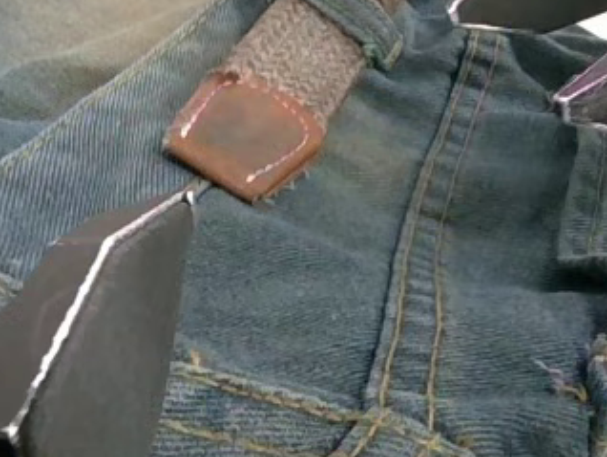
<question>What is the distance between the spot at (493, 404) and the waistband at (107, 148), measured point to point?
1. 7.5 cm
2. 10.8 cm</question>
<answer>2.</answer>
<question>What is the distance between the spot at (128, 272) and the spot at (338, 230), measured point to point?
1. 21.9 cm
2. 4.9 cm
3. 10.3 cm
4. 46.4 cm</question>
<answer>3.</answer>
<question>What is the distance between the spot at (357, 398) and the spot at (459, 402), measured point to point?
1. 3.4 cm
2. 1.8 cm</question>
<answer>2.</answer>
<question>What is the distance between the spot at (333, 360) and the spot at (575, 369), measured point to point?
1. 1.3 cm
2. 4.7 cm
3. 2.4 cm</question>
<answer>2.</answer>
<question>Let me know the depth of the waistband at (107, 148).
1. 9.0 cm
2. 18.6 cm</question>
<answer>2.</answer>
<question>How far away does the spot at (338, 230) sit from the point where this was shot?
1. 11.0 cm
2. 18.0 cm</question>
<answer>2.</answer>
